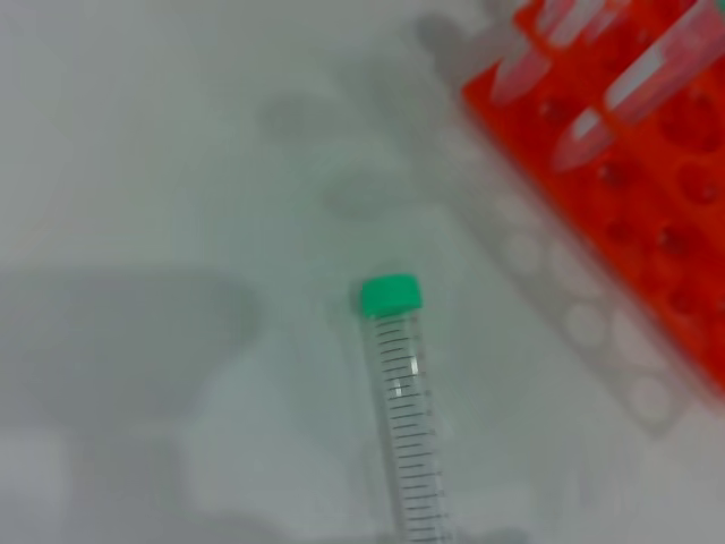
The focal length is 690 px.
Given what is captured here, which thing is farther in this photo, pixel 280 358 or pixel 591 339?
pixel 591 339

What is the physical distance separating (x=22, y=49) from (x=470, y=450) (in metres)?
0.210

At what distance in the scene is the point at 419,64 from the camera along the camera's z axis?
0.941 ft

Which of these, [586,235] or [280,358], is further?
[586,235]

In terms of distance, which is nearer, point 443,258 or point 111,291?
point 111,291

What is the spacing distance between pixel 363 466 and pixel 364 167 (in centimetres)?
11.1

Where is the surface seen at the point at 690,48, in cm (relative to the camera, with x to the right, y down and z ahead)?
(9.8, -6.7, 20.4)

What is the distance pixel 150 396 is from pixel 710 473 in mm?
211

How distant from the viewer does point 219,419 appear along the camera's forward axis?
0.224 metres

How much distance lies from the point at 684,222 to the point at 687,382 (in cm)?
6.4

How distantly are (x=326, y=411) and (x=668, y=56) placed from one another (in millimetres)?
155

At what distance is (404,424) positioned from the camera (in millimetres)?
239

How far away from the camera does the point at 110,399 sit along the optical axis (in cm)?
21.7

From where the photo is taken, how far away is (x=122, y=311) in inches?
8.90

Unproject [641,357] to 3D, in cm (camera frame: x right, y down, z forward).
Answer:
(11.3, 3.3, 27.4)

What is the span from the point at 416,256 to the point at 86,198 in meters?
0.118

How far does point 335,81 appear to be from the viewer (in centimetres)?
27.3

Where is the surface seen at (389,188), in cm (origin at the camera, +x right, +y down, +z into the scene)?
(1.3, -3.3, 26.6)

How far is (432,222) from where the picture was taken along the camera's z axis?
26.6 cm

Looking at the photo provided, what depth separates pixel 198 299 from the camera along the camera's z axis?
23.4 centimetres

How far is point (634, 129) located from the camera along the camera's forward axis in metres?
0.238
